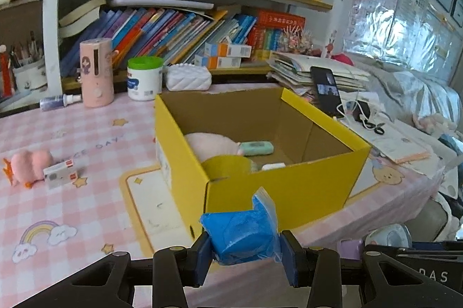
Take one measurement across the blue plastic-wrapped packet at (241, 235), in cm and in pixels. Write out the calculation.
Actual size ~ 3.9 cm
Opposite edges: (213, 248), (277, 220)
Size in pixels = sqrt((277 - 213)**2 + (248 - 220)**2) = 70 px
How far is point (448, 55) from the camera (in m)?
2.116
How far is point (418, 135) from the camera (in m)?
1.159
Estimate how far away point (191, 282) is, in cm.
9.8
